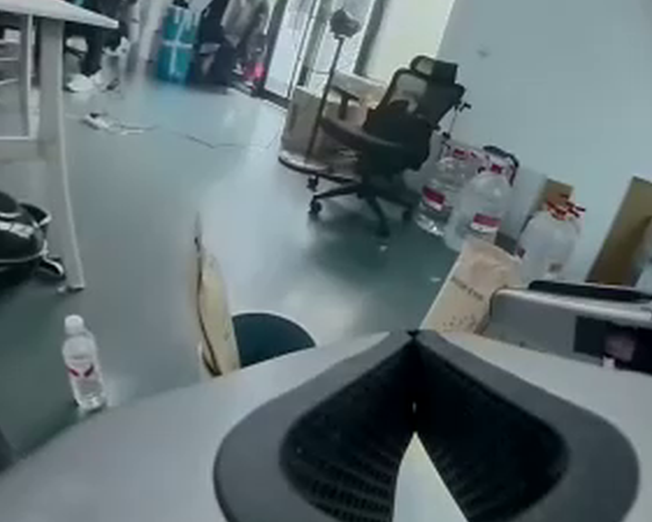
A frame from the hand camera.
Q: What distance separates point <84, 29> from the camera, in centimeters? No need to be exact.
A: About 224 cm.
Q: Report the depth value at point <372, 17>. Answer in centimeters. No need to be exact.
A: About 275 cm.
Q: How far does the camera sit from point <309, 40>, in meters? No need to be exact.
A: About 3.25 m.
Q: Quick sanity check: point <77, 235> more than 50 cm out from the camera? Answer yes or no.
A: Yes.
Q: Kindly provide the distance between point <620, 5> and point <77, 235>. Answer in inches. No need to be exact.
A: About 121 in.
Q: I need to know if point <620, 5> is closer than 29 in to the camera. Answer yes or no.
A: No.
